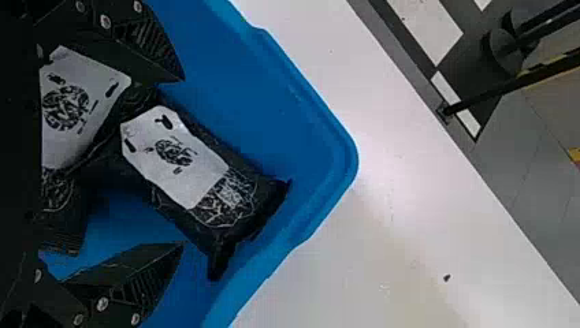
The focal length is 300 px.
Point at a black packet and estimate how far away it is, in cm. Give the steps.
Position in the image: (238, 194)
Edges: (116, 132), (254, 236)
Size in the image = sqrt((254 - 116)^2 + (236 - 132)^2) = 173 px
True size: about 10.4 cm
Distance from the camera = focal length * true size / size in the image = 300 * 10.4 / 173 = 18.0 cm
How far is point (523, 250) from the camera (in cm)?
37.9
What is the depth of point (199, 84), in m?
0.236
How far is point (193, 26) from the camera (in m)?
0.208
